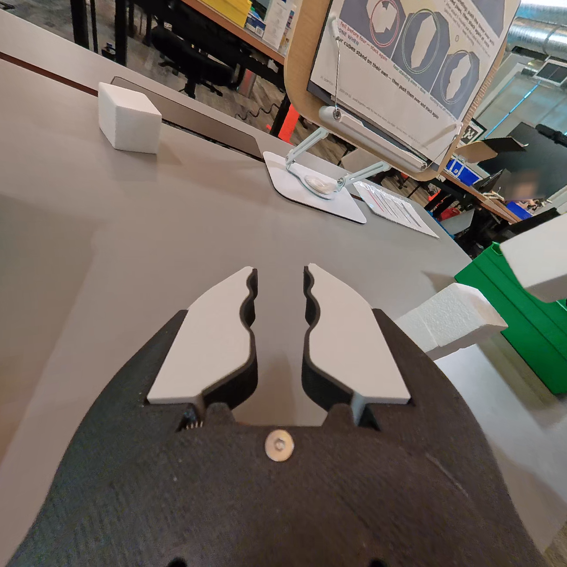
What distance separates the resting cube @ (451, 319) from the camera (mm)? Roughly 241 mm from the viewpoint.
What distance separates the document stand @ (383, 76) from the camera (mm)? Roughly 318 mm from the viewpoint.
What distance separates the held cube @ (540, 254) from the camera (mm)? Roughly 193 mm from the viewpoint.
What distance separates the white base plate @ (346, 208) from the camera (mm)? Roughly 505 mm from the viewpoint.
What distance separates the spot at pixel (195, 121) from the camera (mm)? Roughly 439 mm from the viewpoint.
What distance separates the laminated sheet @ (395, 208) from the camera (mm)? Roughly 694 mm from the viewpoint.
Work out whether the spot at pixel (22, 194) or the spot at pixel (105, 63) is the more distant one. Looks like the spot at pixel (105, 63).
Compared with the spot at pixel (102, 202), is the spot at pixel (187, 425) farther from the camera? Nope.
